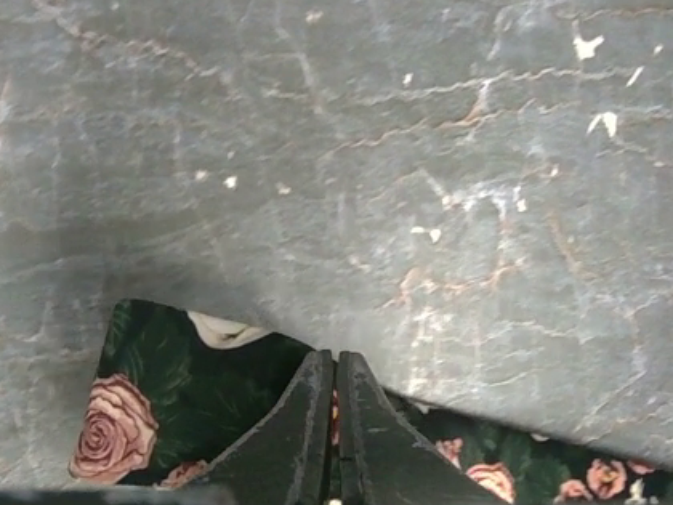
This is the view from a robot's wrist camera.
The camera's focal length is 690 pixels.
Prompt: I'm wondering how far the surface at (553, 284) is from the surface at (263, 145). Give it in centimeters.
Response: 10 centimeters

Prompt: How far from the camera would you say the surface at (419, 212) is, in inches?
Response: 8 inches

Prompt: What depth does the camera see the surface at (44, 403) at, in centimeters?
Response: 15 centimeters

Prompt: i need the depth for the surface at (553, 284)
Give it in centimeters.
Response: 22 centimeters

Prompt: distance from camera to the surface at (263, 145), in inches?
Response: 7 inches

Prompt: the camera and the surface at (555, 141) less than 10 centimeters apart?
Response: no

